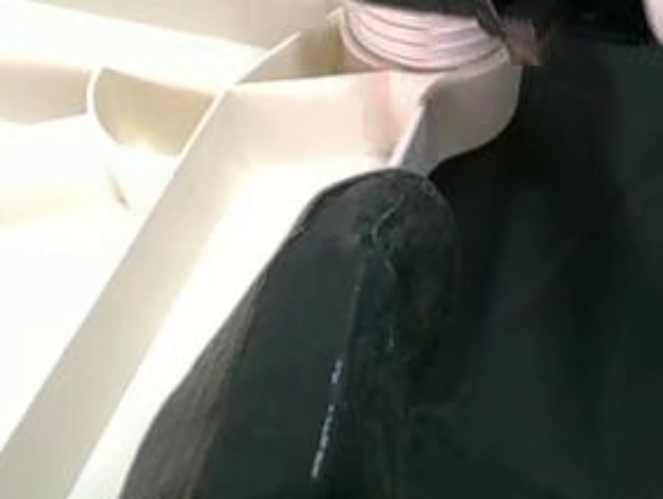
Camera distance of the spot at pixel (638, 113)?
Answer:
The spot at pixel (638, 113) sits about 25.1 cm away.
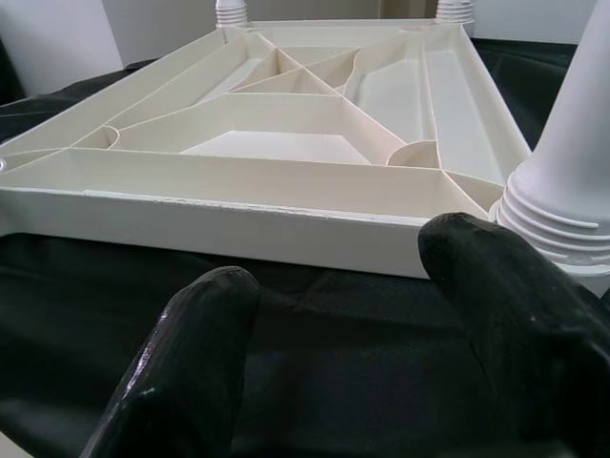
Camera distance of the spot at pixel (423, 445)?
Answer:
The spot at pixel (423, 445) sits about 10.6 cm away.
